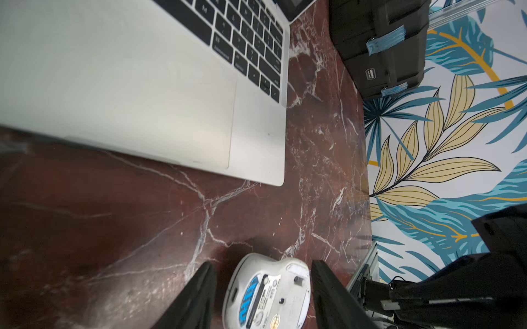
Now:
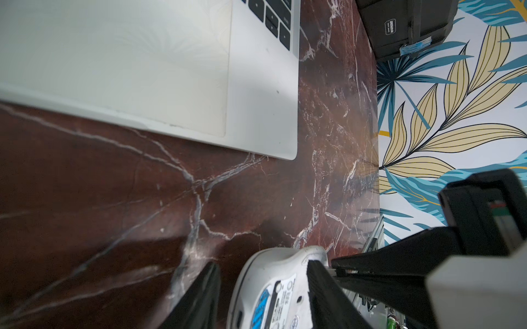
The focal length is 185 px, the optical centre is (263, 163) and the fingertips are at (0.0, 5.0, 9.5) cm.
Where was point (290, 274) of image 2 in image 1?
[276, 274]
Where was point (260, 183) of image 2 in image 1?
[253, 203]
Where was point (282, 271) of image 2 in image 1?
[269, 268]
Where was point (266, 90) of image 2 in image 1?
[260, 134]
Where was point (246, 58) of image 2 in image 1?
[245, 113]
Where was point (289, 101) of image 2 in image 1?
[278, 140]
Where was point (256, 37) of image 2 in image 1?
[253, 98]
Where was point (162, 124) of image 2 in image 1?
[188, 161]
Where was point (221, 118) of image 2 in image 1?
[225, 155]
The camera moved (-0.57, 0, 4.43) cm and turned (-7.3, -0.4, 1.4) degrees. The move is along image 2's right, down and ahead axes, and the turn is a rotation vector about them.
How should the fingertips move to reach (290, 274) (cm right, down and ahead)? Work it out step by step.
Same point in image 1: (276, 274)
Lens distortion: small, but non-square pixels can throw off triangulation
Estimated depth ≈ 12.1 cm
Right of the camera ≈ 1.8 cm
Down from the camera ≈ 6.8 cm
Offset = (right, down, depth) - fingertips = (1.8, 6.8, 12.1) - (0.0, 5.0, 9.5) = (1.8, 1.8, 2.6) cm
Between the fingers? no
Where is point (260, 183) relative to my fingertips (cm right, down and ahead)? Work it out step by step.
Same point in image 1: (253, 203)
Lens distortion: small
Corrected for the turn = (253, 203) rotated by (7.3, 0.4, -1.4) degrees = (255, 179)
Shift in x = 255 - 260 = -5 px, too small to triangulate
Estimated depth ≈ 15.0 cm
Right of the camera = (x - centre x) * depth / focal length = (260 - 263) * 15.0 / 185 = -0.2 cm
Down from the camera = (y - centre y) * depth / focal length = (183 - 163) * 15.0 / 185 = 1.6 cm
Offset = (right, down, depth) - fingertips = (-0.2, 1.6, 15.0) - (0.0, 5.0, 9.5) = (-0.2, -3.4, 5.5) cm
Between the fingers? no
